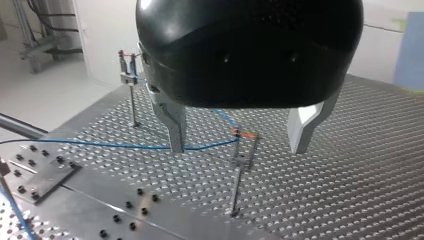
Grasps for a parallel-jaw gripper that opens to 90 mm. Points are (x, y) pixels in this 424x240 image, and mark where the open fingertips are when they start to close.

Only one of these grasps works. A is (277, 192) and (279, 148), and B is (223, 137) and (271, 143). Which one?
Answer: B

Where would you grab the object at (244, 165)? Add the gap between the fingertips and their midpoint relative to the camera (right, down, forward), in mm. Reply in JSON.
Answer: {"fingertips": [[228, 151], [261, 139]], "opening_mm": 58, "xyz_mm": [44, 26, 429]}

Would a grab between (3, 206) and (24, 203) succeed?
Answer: Yes

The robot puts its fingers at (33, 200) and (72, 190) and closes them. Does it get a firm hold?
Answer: No

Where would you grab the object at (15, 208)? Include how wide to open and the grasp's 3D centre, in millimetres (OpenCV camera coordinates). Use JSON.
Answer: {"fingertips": [[5, 212], [25, 203]], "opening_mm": 28, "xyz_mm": [-298, 121, 455]}

